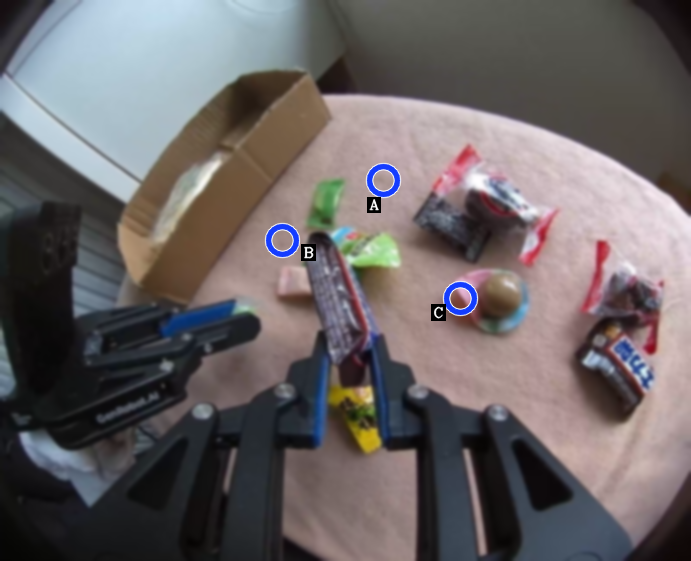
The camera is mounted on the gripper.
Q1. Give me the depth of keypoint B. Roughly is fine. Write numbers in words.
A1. Twenty-two centimetres.

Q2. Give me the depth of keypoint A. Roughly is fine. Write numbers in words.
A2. Twenty centimetres.

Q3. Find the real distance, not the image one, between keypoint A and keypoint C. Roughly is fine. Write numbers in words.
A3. Eleven centimetres.

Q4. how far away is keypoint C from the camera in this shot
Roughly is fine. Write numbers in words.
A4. Sixteen centimetres.

